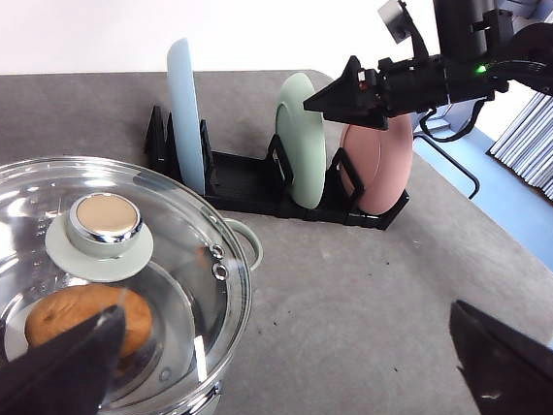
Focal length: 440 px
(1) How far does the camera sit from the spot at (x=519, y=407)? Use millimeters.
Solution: 84
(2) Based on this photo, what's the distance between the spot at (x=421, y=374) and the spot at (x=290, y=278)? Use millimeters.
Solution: 206
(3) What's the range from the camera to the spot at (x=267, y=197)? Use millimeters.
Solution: 698
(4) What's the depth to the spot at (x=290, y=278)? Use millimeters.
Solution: 596
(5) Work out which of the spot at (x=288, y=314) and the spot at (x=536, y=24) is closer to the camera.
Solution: spot at (x=536, y=24)
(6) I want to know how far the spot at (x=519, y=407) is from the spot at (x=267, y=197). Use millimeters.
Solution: 620
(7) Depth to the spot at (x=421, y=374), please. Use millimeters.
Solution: 557
